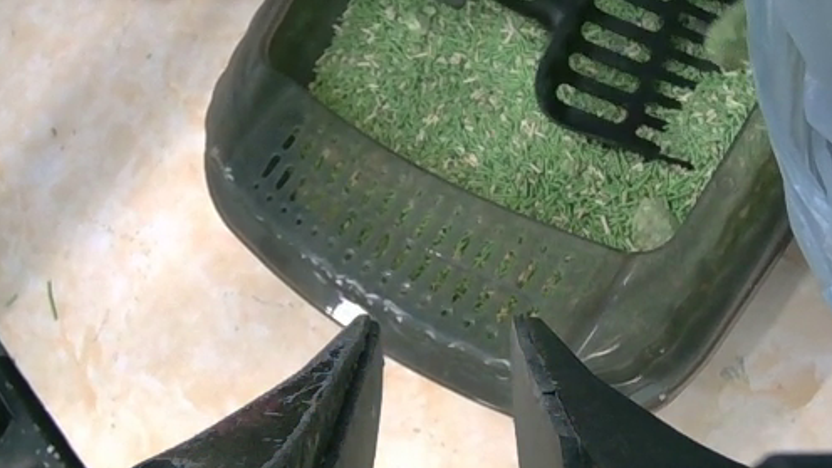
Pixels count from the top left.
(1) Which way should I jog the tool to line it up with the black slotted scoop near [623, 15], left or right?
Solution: right
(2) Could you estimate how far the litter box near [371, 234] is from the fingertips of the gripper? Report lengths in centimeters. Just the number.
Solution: 16.0
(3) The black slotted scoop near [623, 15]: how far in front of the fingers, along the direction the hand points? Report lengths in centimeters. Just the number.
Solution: 22.4
